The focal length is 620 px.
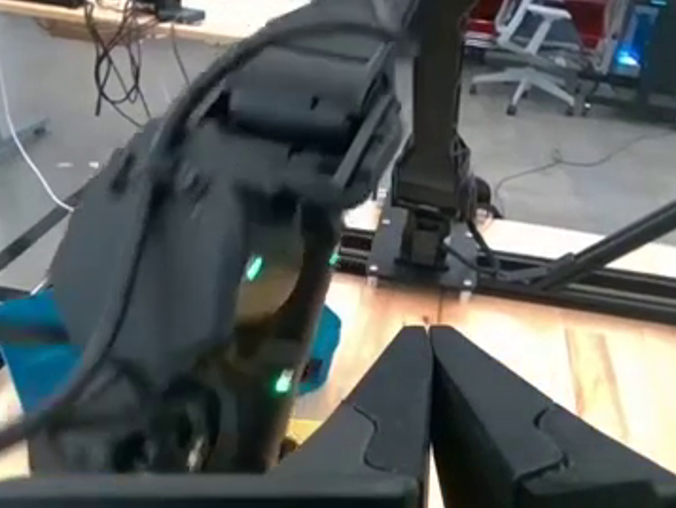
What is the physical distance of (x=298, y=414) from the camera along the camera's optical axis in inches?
21.58

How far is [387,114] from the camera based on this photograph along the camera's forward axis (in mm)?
264

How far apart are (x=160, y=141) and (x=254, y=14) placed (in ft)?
6.80

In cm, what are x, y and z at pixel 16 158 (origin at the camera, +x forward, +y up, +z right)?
(292.0, 44.4, -148.7)

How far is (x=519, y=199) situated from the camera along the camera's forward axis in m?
2.82

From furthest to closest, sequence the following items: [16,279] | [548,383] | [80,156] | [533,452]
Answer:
1. [80,156]
2. [16,279]
3. [548,383]
4. [533,452]

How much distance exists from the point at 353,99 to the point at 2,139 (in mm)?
3086

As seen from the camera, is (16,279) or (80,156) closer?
(16,279)

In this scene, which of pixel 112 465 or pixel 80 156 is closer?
pixel 112 465

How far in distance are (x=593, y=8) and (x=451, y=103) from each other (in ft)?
13.61

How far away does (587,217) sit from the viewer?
272.6cm

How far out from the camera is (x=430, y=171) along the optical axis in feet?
2.05

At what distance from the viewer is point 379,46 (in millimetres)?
274

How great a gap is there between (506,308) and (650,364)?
0.16 meters

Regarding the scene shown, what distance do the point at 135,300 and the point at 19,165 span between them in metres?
3.02

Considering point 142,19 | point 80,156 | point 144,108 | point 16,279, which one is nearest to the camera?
point 142,19

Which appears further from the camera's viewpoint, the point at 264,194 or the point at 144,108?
the point at 144,108

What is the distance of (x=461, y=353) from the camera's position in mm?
91

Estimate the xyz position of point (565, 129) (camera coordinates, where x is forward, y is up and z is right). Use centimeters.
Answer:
(360.8, 74.9, 137.3)

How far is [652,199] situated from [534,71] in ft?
4.88

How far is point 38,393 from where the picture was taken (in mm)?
550

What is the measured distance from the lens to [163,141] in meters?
0.20

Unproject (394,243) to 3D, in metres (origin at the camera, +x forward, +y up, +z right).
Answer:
(0.738, 0.013, 0.070)
